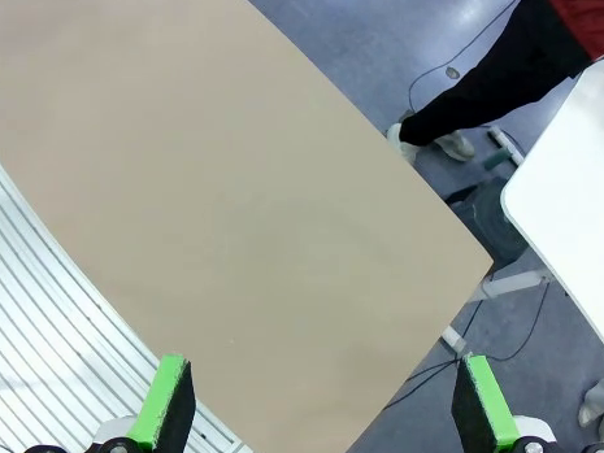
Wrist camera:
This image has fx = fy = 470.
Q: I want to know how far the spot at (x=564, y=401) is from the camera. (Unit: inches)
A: about 76.0 inches
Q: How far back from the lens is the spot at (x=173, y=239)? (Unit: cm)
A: about 75.5 centimetres
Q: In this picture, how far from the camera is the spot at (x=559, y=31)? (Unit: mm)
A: about 1078 millimetres
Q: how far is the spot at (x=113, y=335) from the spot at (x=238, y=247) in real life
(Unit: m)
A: about 0.297 metres
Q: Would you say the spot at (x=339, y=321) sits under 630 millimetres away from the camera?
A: no
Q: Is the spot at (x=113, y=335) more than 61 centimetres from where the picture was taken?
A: yes
